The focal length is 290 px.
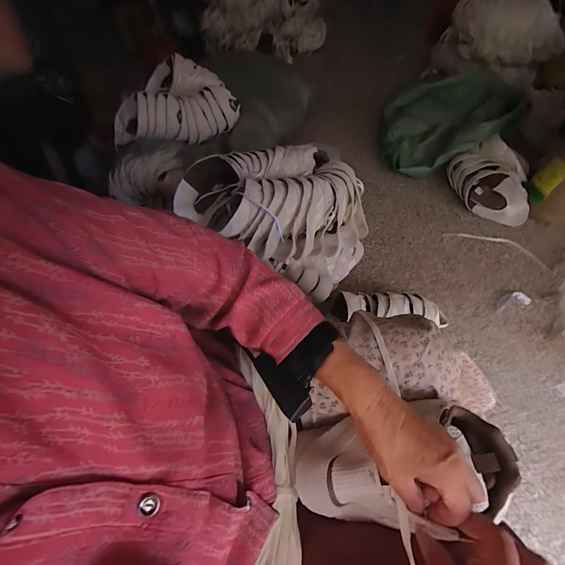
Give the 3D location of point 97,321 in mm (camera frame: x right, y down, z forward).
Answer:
(-131, 28, 203)

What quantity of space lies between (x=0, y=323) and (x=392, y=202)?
114.7 cm

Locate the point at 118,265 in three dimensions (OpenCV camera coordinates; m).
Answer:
(-0.124, -0.013, 0.216)

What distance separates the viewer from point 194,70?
2.860 feet

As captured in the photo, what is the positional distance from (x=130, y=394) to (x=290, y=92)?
119.0 cm

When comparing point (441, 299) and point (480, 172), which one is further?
point (480, 172)

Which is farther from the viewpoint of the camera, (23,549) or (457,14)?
(457,14)

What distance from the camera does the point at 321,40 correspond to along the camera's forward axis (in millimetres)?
1431

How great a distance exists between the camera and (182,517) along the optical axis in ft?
0.60

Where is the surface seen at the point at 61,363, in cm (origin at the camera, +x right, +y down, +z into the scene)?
(-12.9, 4.8, 16.7)

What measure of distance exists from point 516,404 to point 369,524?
25.53 inches

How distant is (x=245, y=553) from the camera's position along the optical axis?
0.821 ft

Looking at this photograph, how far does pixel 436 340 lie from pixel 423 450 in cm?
15.6

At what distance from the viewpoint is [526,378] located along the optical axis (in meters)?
0.75

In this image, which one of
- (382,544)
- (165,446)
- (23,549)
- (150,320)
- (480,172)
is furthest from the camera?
(480,172)

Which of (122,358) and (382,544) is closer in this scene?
(122,358)

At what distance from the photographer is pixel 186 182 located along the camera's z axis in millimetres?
716

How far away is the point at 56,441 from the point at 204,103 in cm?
95.9

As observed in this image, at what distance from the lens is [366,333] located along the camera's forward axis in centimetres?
37.2

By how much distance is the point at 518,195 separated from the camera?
1.01 metres

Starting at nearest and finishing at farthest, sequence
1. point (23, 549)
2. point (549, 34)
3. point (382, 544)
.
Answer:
point (23, 549) → point (382, 544) → point (549, 34)

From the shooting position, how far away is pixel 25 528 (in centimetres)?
14.4

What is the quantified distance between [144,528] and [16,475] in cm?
8.0
